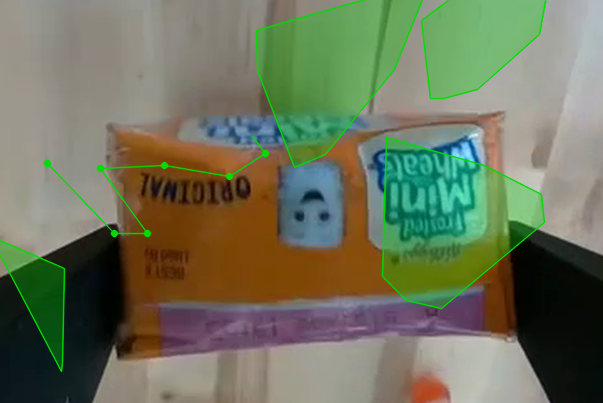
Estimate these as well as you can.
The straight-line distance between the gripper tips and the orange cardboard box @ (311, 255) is 1.9 cm.
